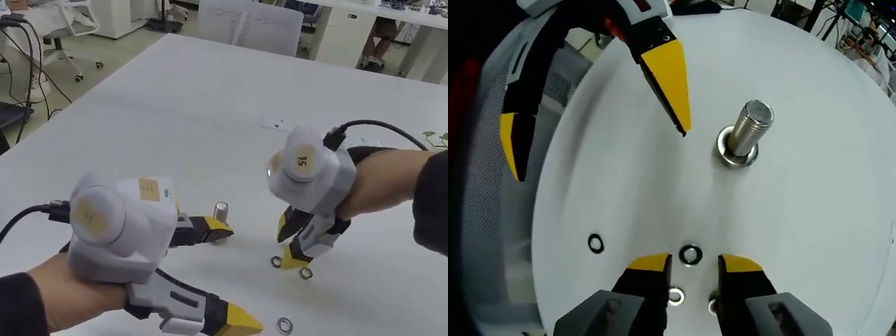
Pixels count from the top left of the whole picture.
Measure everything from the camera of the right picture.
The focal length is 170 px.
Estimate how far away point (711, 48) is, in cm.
18.0
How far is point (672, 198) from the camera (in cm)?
14.2
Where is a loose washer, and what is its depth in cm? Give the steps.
Position in the image: (690, 254)
Opposite edges: (678, 255), (702, 255)
Apparent span = 702 - 678 = 24 px
Actual span: about 1.9 cm
Depth = focal length * actual span / apparent span = 170 * 1.9 / 24 = 13.5 cm
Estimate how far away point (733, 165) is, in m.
0.134
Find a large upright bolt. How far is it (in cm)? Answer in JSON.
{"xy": [747, 130], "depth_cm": 9.3}
